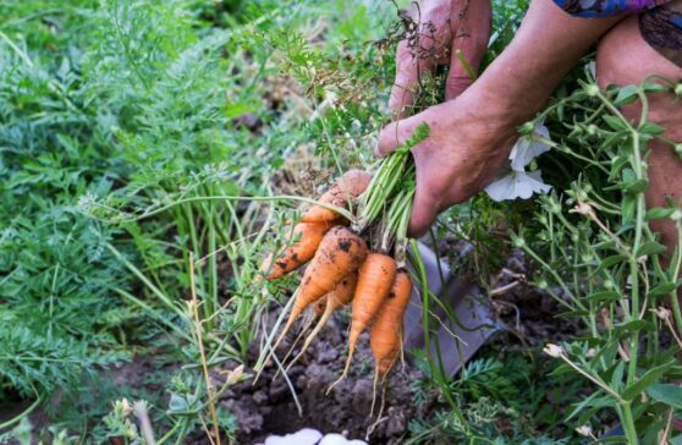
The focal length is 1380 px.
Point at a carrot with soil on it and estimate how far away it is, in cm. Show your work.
Location: (325, 272)
Edges: (256, 378), (353, 232)
Size in the image = √((353 − 256)² + (378 − 232)²) = 175 px
True size ≈ 13.7 cm
Distance = focal length × true size ÷ size in the image = 1380 × 13.7 ÷ 175 = 108.0 cm
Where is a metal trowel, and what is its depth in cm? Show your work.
Location: (452, 324)
Edges: (422, 242), (461, 367)
Size in the image = √((461 − 422)² + (367 − 242)²) = 131 px
True size ≈ 11.7 cm
Distance = focal length × true size ÷ size in the image = 1380 × 11.7 ÷ 131 = 123.3 cm
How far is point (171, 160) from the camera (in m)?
1.290
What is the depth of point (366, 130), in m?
1.174
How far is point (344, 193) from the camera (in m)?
1.110
